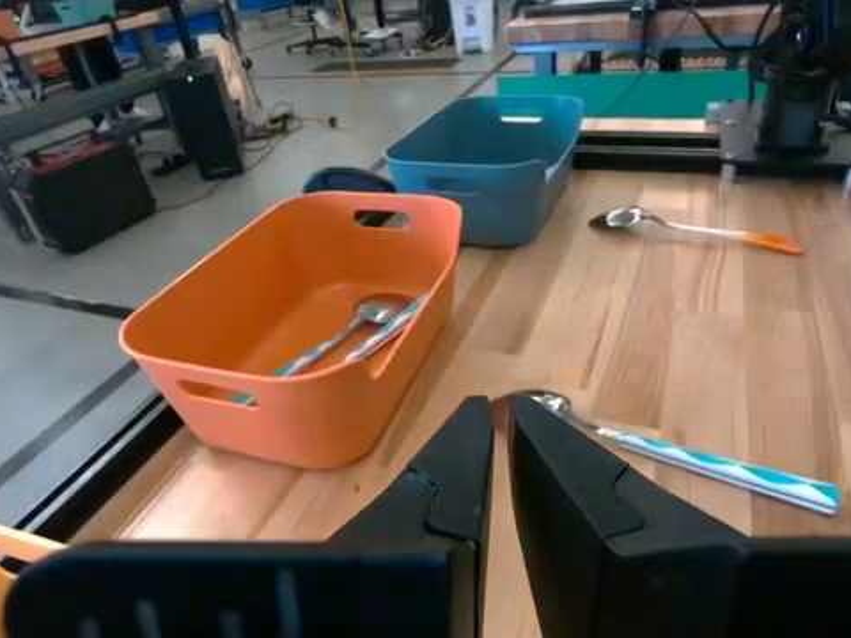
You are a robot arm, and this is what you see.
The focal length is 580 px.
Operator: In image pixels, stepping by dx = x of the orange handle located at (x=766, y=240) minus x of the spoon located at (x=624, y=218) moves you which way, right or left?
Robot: right
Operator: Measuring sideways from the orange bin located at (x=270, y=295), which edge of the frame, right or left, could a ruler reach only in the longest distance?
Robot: right
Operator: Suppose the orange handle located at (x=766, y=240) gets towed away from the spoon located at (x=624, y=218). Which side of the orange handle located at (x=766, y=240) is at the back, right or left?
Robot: left
